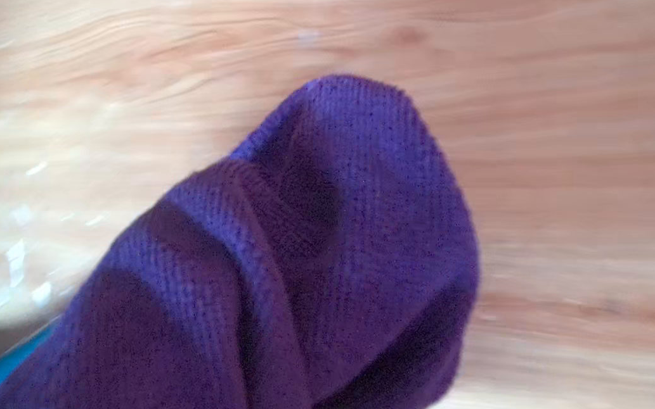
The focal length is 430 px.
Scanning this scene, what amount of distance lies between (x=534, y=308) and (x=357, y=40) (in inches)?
5.21

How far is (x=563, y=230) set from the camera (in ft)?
0.666

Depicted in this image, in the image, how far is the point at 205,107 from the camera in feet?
0.695

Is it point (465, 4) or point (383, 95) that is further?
point (465, 4)

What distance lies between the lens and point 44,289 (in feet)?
0.682

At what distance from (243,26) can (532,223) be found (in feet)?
0.510

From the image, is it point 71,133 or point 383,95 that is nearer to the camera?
point 383,95

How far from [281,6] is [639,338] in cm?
19.9

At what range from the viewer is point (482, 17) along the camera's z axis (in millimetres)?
210

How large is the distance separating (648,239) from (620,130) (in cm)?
4.1

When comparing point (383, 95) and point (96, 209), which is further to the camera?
point (96, 209)

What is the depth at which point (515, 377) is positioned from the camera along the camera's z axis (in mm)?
200

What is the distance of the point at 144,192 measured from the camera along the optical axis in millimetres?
210

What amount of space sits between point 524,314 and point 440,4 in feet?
0.430

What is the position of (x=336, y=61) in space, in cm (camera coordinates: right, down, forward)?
(0.2, -6.4, 21.1)

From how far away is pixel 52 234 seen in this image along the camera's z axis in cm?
21.0

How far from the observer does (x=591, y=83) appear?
20.7cm

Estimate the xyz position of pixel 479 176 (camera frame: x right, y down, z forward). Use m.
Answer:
(0.062, -0.011, 0.206)

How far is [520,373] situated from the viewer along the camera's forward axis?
0.656 ft

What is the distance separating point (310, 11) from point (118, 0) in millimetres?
108

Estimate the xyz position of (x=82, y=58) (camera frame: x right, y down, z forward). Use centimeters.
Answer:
(-13.8, -7.8, 21.6)
